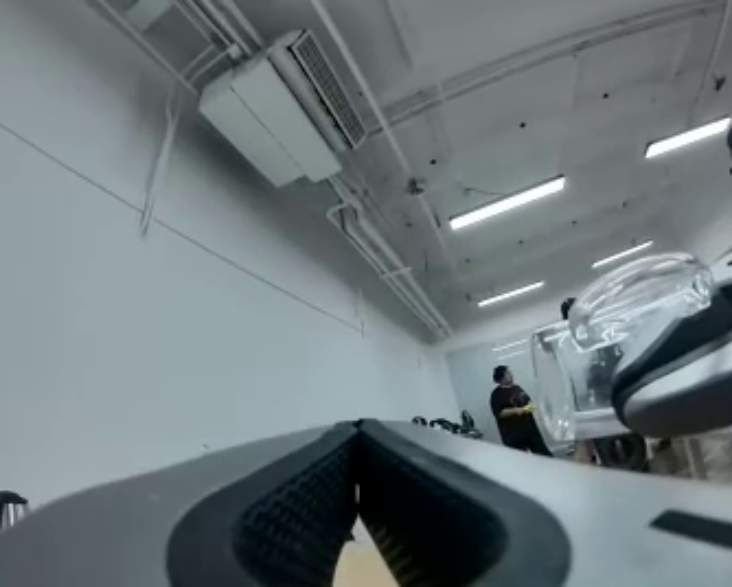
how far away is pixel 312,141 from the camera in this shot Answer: 196.9 centimetres
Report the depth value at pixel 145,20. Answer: 127.8 centimetres
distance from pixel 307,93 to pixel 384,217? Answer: 205.1 centimetres
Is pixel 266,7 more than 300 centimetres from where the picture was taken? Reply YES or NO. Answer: NO
